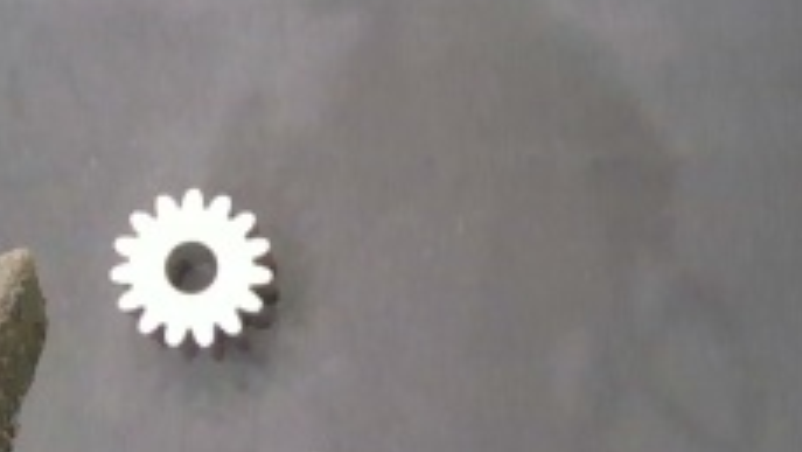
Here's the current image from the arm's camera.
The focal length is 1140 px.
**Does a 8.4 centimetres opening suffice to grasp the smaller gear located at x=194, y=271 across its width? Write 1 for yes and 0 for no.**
1

